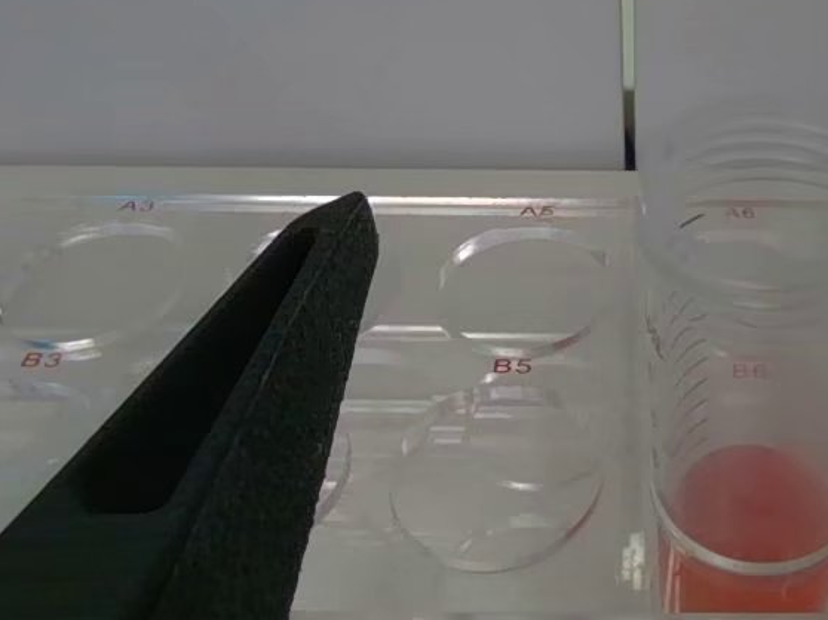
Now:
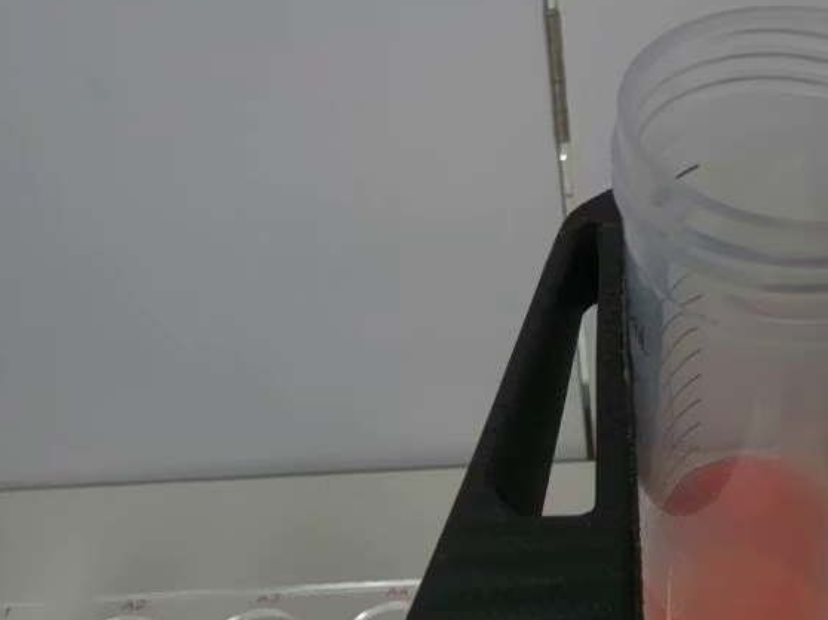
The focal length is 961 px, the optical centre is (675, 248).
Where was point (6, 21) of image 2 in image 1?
out of view
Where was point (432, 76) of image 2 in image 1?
out of view
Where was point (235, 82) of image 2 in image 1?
out of view
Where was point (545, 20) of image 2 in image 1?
out of view
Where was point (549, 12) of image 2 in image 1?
out of view
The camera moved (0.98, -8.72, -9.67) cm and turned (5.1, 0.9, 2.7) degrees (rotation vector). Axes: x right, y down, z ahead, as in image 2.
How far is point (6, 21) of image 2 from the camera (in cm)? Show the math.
In image 1: out of view, so can't triangulate
Depth by eye ≈ 27.0 cm
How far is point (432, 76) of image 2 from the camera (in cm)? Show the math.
In image 1: out of view, so can't triangulate
Depth by eye ≈ 29.1 cm
